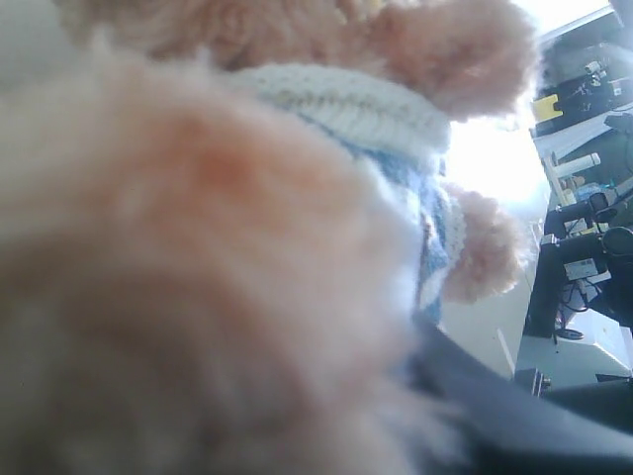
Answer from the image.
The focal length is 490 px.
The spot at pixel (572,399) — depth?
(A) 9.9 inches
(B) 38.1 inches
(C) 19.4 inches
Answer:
(C)
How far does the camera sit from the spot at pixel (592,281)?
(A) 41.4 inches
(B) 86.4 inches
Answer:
(A)
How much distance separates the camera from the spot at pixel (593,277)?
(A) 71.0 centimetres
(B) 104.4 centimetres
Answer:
(B)
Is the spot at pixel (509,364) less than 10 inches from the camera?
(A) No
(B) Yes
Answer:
(A)
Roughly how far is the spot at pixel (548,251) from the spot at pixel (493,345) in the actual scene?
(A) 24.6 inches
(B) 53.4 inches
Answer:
(A)
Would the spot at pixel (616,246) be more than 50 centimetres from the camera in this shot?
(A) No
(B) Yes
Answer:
(B)
